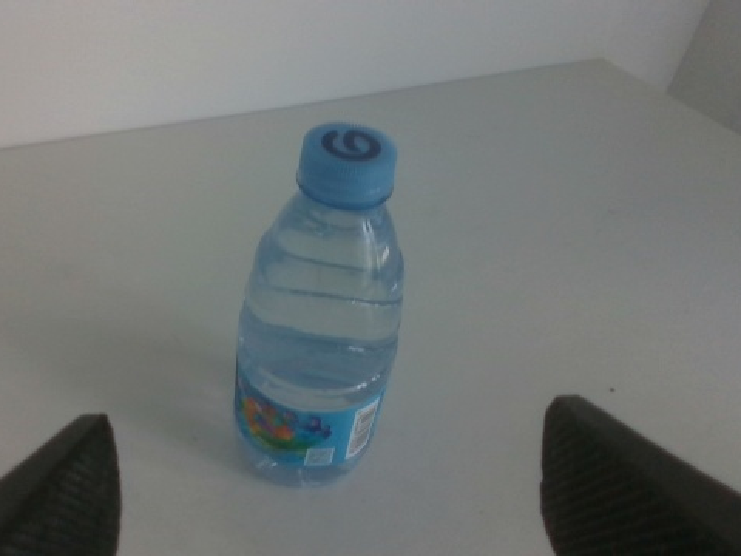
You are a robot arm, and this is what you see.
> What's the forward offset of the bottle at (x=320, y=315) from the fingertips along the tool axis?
13.2 cm.
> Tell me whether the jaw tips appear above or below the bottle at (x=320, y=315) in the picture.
Below.
